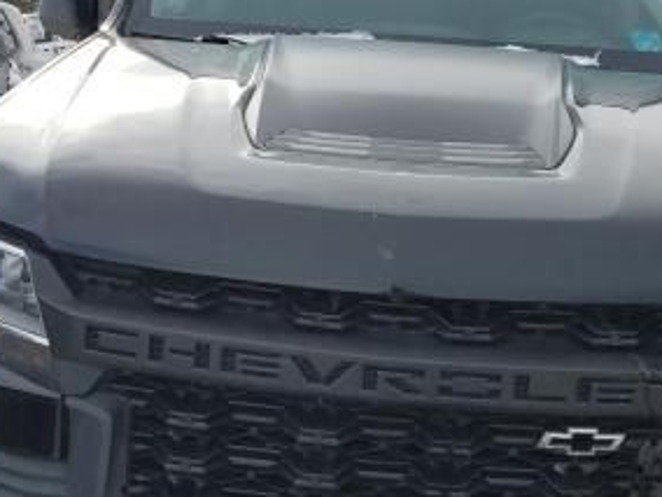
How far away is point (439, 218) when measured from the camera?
1900mm

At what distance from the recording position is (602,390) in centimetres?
187

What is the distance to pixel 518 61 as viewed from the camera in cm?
272

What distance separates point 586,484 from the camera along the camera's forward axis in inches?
76.8

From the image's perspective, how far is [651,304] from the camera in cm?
187

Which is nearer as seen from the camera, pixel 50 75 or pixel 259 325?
pixel 259 325

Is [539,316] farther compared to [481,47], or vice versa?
[481,47]

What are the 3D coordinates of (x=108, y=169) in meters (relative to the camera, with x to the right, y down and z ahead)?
(-0.36, -0.13, 2.04)

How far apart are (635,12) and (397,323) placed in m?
1.74

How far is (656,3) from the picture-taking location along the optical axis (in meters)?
3.32

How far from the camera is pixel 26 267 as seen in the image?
2.00 m

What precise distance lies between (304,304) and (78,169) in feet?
1.51

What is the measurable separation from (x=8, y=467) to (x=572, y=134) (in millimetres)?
1140

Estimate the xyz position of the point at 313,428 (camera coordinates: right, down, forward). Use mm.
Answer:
(-27, 276, 1900)

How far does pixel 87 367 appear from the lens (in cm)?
194

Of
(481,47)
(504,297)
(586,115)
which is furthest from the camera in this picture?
(481,47)

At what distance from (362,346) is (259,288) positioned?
0.18 metres

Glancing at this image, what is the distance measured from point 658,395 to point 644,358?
0.06 m

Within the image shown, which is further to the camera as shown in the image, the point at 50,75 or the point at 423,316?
the point at 50,75

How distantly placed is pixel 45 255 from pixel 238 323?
0.33 m

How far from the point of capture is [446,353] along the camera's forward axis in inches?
72.9

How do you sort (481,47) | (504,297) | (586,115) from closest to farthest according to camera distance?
(504,297)
(586,115)
(481,47)

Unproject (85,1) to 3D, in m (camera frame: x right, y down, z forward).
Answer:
(-0.69, -0.69, 3.58)
